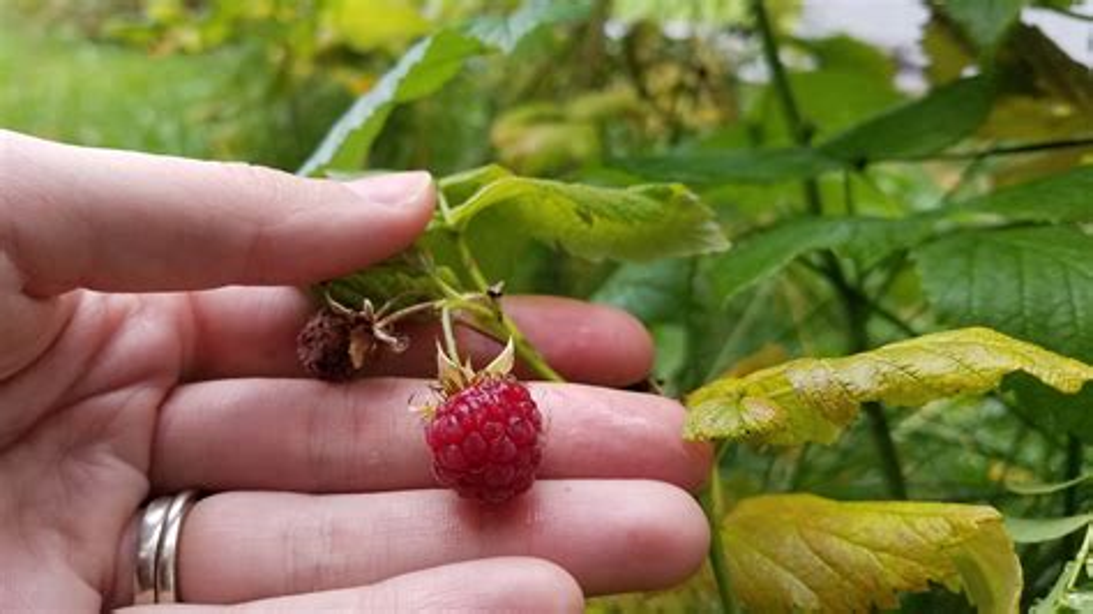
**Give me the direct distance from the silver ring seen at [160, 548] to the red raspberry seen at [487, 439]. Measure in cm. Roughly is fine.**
About 7 centimeters.

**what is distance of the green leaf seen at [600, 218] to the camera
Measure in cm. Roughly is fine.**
About 32 centimeters.

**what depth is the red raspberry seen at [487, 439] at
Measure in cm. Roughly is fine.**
About 29 centimeters.

